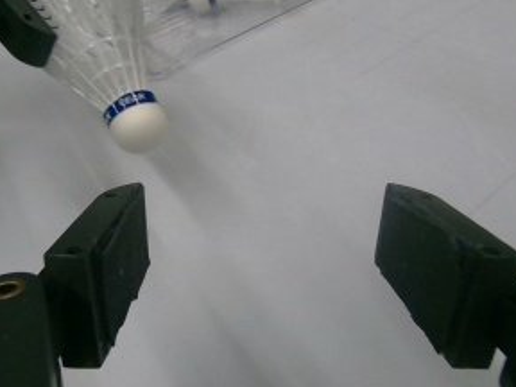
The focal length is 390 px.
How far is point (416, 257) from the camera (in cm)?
8.8
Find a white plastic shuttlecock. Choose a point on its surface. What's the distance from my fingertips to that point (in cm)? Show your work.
Where the fingertips would meet: at (262, 223), depth ~ 11.2 cm
White plastic shuttlecock: at (92, 15), depth ~ 16.6 cm
Forward = object depth - fingertip depth = 16.6 - 11.2 = 5.4 cm
Right of the fingertips ~ -6.9 cm
Down from the fingertips ~ -8.6 cm
Distance = sqrt(forward**2 + right**2 + down**2) = sqrt(5.4**2 + (-6.9)**2 + (-8.6)**2) = 12.3 cm
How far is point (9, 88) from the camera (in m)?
0.319
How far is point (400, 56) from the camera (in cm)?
28.7
